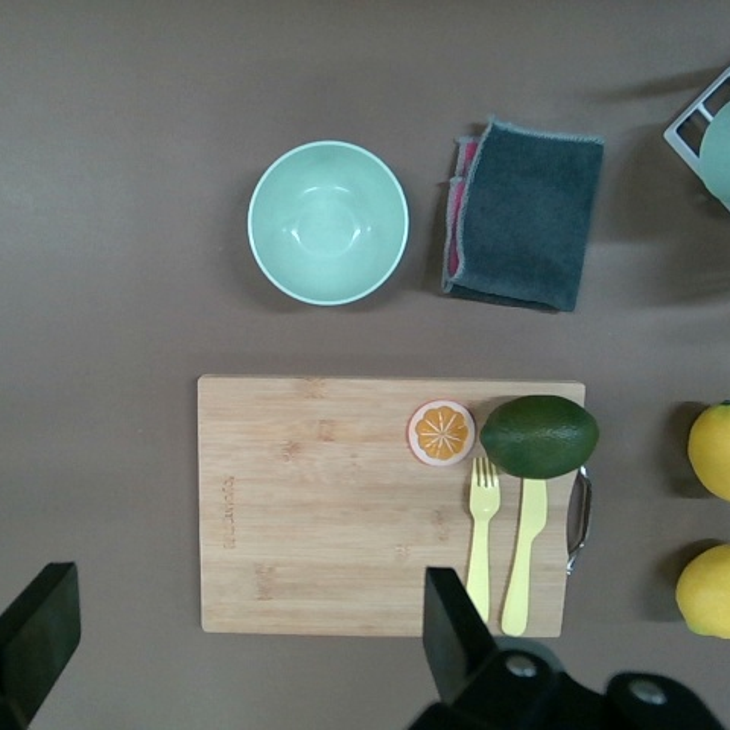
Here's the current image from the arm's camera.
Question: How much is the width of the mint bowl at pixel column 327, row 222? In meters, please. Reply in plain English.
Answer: The real-world width of the mint bowl at pixel column 327, row 222 is close to 0.121 meters.

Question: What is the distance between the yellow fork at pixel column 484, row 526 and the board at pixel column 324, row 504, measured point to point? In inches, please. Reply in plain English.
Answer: Taking depth into account, the yellow fork at pixel column 484, row 526 and the board at pixel column 324, row 504 are 5.6 inches apart.

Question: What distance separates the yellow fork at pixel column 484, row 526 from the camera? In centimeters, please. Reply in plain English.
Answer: In camera coordinates, the yellow fork at pixel column 484, row 526 has a depth of 51.4 centimeters.

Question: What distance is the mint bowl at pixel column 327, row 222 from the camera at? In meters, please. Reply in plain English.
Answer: In camera coordinates, the mint bowl at pixel column 327, row 222 has a depth of 0.478 meters.

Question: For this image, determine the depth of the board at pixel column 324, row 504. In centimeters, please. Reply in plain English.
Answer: The estimated depth of the board at pixel column 324, row 504 from the camera is 51.7 centimeters.

